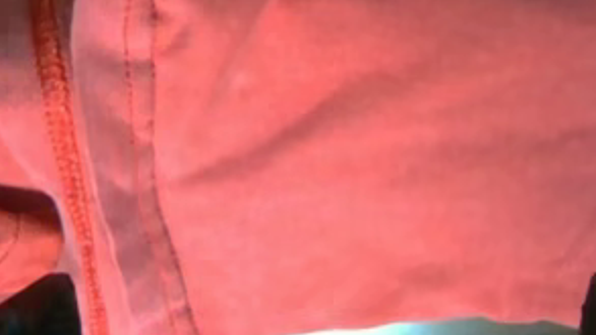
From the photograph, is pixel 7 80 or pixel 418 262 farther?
pixel 418 262

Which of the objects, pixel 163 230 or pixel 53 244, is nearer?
pixel 163 230

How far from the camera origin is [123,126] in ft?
0.595

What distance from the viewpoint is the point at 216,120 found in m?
0.181

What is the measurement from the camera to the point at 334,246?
202 mm

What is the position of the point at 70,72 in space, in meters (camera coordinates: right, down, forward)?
(-0.062, -0.026, 0.180)

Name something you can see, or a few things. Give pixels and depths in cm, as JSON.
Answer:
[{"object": "stitched hem", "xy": [80, 163], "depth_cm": 19.0}]

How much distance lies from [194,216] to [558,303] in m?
0.119

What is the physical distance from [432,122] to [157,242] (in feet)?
0.284

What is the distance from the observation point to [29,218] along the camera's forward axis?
0.713ft

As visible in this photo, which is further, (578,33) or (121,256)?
(121,256)

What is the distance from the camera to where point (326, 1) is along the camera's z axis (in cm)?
16.5

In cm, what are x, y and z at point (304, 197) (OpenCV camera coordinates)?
(0.2, 0.8, 19.2)

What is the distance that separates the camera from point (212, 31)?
0.556 feet

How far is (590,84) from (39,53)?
0.153 meters

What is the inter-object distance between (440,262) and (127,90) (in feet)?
0.350

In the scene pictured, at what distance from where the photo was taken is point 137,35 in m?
0.170

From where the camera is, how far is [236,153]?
7.30 inches
